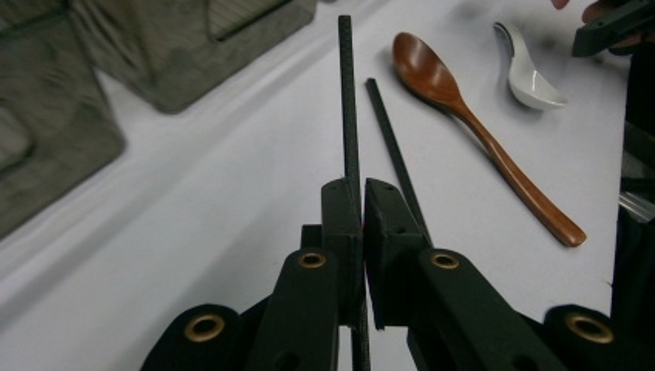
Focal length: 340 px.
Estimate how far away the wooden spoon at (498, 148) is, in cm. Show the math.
True size ≈ 17.7 cm
Endpoints: (393, 42), (585, 235)
Apparent size = √((585 - 393)² + (235 - 42)²) = 272 px
Depth = focal length · true size / apparent size = 340 · 17.7 / 272 = 22.1 cm
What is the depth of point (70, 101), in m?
0.129
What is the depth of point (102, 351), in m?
0.128
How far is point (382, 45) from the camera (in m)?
0.269
